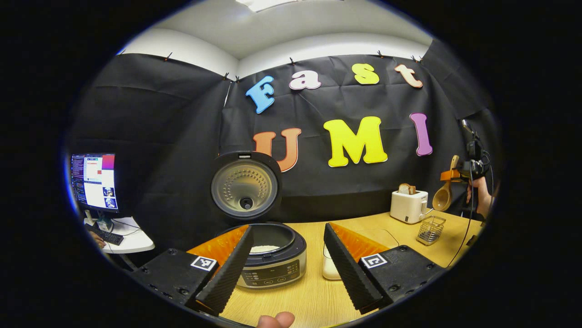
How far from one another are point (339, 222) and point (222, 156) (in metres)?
0.680

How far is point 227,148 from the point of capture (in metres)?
0.940

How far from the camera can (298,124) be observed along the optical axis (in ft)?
2.777

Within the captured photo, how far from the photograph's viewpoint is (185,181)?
28.79 inches

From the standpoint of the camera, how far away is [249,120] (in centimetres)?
97.3

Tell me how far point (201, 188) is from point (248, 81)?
3.391 ft

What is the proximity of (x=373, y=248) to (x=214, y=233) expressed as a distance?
105.4 centimetres

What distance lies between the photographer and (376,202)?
68.0 cm

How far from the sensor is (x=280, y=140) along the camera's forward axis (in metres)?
0.879

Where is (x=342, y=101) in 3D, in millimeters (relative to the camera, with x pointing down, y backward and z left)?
(-430, -742, -310)

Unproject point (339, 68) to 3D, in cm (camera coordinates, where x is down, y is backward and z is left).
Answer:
(-77.0, -74.4, -34.8)

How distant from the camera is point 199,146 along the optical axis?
2.733 ft

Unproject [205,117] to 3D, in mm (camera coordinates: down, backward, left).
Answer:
(-400, -870, 612)

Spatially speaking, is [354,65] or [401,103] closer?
[401,103]

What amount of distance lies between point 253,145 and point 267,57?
4.556 feet

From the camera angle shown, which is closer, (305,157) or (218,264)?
(218,264)

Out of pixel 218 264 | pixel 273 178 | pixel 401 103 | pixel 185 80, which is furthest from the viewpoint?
pixel 185 80

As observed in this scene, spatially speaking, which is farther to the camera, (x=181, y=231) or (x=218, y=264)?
(x=181, y=231)

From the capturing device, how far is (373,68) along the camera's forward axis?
0.643 metres

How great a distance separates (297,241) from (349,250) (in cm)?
24.7

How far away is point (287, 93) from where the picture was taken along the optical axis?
88.4 cm

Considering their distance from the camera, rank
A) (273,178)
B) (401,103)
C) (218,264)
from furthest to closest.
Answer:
(401,103) → (273,178) → (218,264)

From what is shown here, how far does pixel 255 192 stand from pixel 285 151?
1.587 feet
